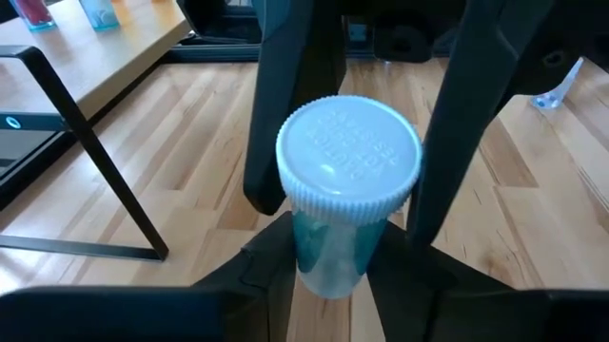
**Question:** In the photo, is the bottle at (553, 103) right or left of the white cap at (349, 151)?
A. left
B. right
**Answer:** B.

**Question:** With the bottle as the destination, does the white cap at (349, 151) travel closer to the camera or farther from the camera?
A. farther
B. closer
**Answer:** A.

